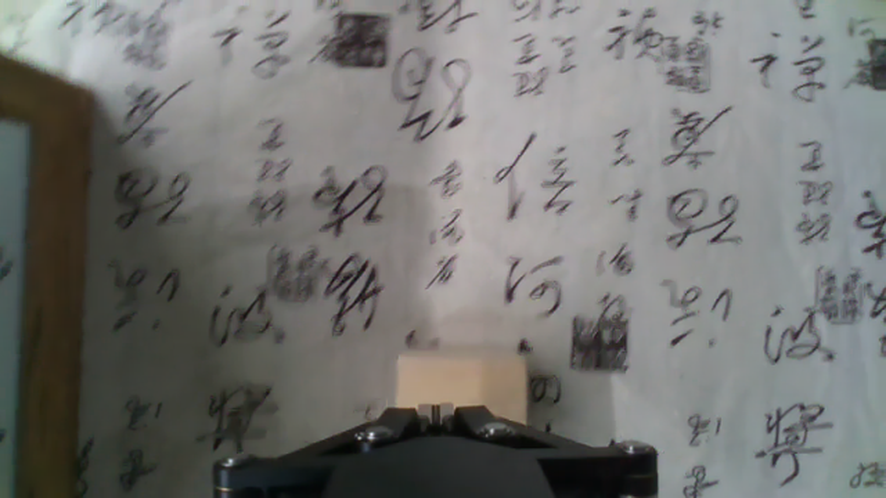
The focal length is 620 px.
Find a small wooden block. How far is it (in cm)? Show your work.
Pixel: (465, 378)
Edges: (398, 372), (527, 389)
Apparent span = √((527 - 398)² + (389 - 372)²) = 130 px
Physical span ≈ 5.9 cm
Depth = focal length × physical span / apparent span = 620 × 5.9 / 130 = 28.1 cm
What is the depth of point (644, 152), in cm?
34.8
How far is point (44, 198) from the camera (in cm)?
32.0
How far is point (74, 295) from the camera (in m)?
0.333
